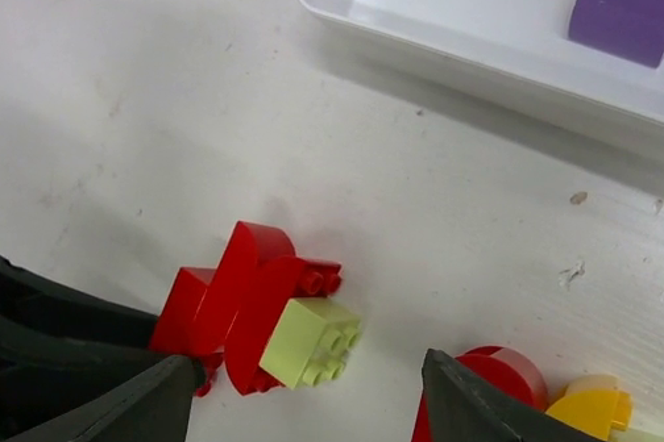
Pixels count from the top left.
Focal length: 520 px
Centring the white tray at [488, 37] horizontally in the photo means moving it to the left.
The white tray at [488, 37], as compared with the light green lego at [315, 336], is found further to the right in the image.
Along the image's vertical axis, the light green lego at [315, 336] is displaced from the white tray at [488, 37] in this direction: down.
